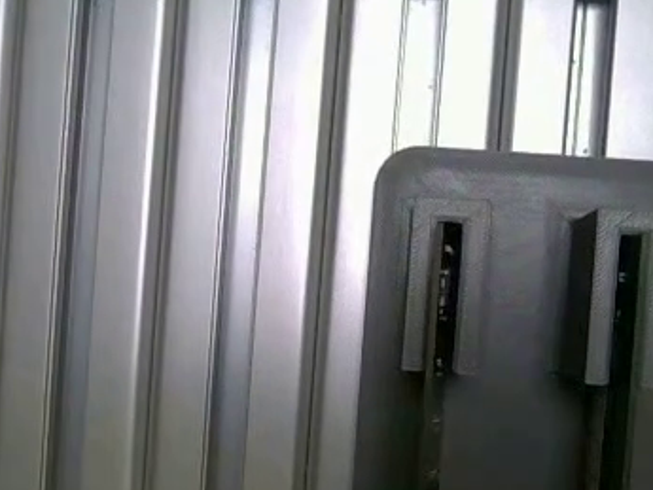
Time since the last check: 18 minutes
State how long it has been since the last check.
It has been 18 minutes since the last check.
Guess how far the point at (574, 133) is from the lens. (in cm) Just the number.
17.8
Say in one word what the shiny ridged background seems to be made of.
Metal
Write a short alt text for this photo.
A dark grey slotted part rests against silvery grooved rails.
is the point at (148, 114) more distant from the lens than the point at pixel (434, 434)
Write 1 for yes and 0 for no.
1
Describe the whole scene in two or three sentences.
A dark grey plate with rounded corners sits over a shiny, silvery ridged surface. Raised rectangular frames with narrow slots stand out from the plate. The ridged surface has long, roughly parallel grooves running up and down the view.
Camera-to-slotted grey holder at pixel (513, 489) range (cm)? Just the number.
16.3
